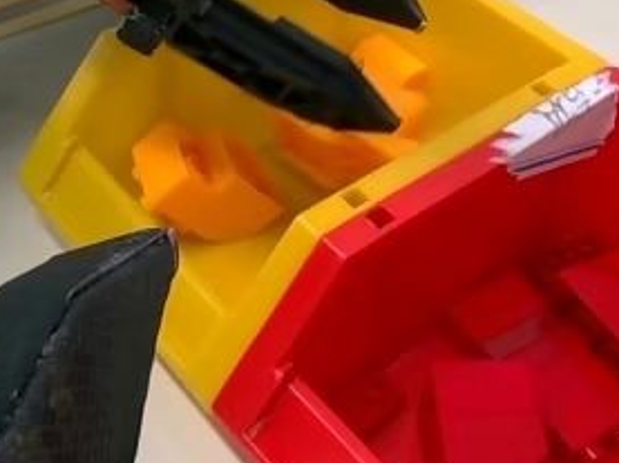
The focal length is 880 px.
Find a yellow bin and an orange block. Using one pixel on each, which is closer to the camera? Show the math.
Yellow bin: pixel (497, 61), depth ≈ 34.3 cm
Orange block: pixel (204, 186), depth ≈ 31.1 cm
Depths: 31.1 < 34.3
Closer to the camera: orange block
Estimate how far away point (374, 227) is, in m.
0.24
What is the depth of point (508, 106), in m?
0.29
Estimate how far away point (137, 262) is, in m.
0.09
